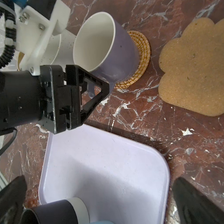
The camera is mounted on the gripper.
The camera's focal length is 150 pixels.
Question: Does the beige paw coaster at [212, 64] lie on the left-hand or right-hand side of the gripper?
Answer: right

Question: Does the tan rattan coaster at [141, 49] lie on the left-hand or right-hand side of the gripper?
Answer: right

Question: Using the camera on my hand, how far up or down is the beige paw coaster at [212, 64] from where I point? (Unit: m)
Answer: up by 0.038 m

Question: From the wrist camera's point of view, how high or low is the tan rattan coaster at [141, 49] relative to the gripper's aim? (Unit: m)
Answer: up by 0.040 m

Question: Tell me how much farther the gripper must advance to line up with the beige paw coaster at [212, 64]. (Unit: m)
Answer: approximately 0.128 m

